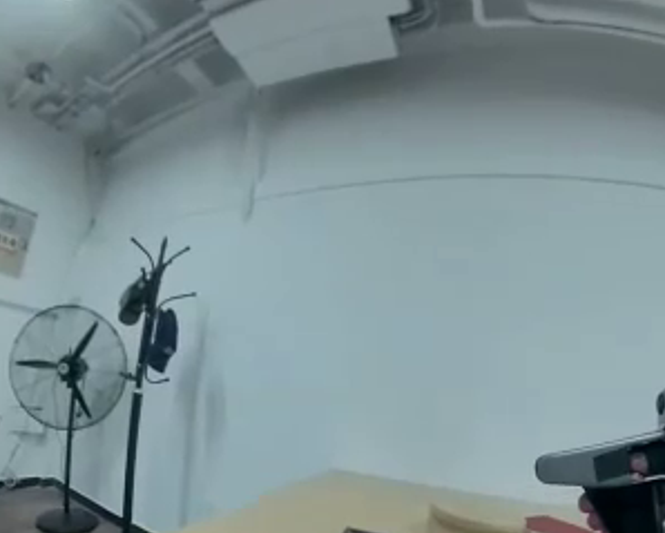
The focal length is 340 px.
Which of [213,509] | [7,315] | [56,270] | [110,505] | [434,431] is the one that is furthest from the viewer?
[56,270]

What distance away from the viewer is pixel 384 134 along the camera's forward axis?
1884 mm

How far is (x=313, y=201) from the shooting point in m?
1.85

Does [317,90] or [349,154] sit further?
[317,90]

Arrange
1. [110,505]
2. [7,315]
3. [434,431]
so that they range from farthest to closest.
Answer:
1. [7,315]
2. [110,505]
3. [434,431]

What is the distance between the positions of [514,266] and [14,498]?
3.39 metres

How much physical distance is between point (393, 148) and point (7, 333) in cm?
284.1

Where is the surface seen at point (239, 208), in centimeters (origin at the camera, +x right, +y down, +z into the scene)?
(-53.5, -35.6, 202.4)

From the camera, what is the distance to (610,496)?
0.594ft

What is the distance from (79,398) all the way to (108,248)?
1244 millimetres

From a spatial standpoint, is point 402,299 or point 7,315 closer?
point 402,299

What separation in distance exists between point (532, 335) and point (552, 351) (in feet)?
0.33

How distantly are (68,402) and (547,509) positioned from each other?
260.6 cm

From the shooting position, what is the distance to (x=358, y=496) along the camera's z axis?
2.898 feet

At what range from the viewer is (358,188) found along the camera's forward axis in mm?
1794

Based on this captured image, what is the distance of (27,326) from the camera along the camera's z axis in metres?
1.61

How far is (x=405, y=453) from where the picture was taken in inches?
46.92

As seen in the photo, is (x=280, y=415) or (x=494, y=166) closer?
(x=280, y=415)

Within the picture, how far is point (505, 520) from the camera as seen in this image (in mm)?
535

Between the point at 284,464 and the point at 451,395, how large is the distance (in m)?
0.81

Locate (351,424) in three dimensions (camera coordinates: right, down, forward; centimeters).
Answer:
(9.0, 65.9, 131.2)

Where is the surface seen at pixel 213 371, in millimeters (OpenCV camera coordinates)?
(-634, 529, 1652)

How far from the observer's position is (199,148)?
2.40 m
